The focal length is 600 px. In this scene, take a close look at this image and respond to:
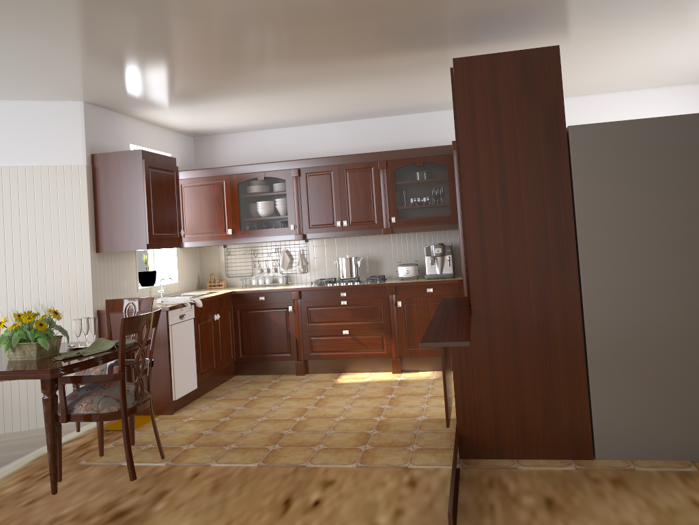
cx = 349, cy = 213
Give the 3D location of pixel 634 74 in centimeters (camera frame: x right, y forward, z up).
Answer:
(238, 504, 117)

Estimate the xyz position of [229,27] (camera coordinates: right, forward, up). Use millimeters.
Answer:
(-665, 3352, 1034)

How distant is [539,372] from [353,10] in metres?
2.17

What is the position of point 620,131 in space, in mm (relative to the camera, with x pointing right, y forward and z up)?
(1416, 3156, 431)

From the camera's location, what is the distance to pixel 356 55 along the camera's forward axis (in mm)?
4004

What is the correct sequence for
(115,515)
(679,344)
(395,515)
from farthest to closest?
(679,344), (115,515), (395,515)

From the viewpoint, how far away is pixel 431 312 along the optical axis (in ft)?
17.7

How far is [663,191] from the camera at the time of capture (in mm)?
3106

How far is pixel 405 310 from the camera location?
5.46 m

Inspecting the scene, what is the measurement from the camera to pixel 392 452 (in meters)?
3.45

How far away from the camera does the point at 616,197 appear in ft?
10.3

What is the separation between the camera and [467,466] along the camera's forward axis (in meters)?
3.16

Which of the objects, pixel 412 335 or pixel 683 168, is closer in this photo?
pixel 683 168

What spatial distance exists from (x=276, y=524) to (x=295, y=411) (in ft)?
5.70

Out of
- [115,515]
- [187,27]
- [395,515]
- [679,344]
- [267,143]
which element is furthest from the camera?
[267,143]

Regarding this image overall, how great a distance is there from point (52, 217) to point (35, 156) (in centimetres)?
47

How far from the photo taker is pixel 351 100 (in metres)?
5.31

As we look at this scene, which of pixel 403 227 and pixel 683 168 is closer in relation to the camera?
pixel 683 168

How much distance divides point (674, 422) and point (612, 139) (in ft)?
4.85

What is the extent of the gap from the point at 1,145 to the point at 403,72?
120 inches

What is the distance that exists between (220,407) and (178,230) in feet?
4.92

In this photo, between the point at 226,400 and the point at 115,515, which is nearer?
the point at 115,515

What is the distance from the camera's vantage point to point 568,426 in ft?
10.4
